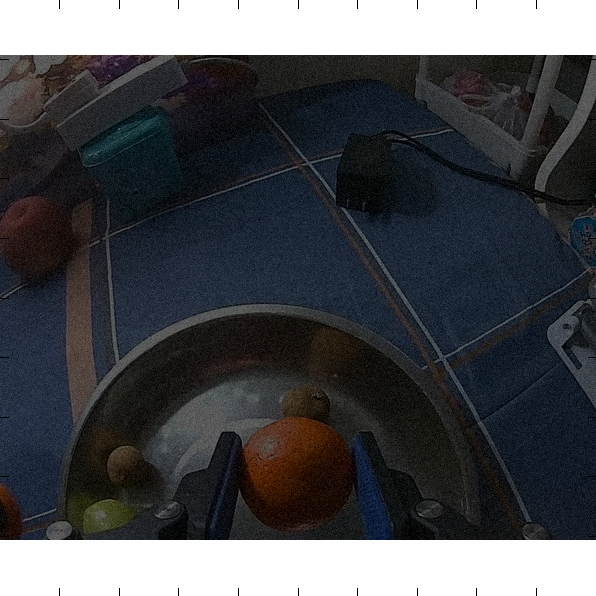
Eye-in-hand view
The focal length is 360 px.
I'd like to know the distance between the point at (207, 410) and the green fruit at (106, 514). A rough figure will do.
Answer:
The straight-line distance between the point at (207, 410) and the green fruit at (106, 514) is 9cm.
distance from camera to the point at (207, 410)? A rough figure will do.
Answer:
The image puts the point at (207, 410) at a depth of 21cm.
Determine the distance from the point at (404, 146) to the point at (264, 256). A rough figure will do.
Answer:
Between the point at (404, 146) and the point at (264, 256), the distance is 20cm.
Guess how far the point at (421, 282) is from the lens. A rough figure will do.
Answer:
The image puts the point at (421, 282) at a depth of 25cm.
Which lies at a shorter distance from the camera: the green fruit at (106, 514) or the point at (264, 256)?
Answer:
Of the two, the green fruit at (106, 514) and the point at (264, 256), the one nearest the camera is the green fruit at (106, 514).
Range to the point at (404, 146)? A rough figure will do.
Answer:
Relative to the camera, the point at (404, 146) sits at a depth of 35cm.
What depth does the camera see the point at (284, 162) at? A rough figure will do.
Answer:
The point at (284, 162) has a depth from the camera of 34cm.
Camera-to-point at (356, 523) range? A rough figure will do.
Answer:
The image puts the point at (356, 523) at a depth of 17cm.
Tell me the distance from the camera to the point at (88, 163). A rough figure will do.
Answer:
The depth of the point at (88, 163) is 25cm.
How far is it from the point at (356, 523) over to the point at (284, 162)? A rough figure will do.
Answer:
Between the point at (356, 523) and the point at (284, 162), the distance is 31cm.
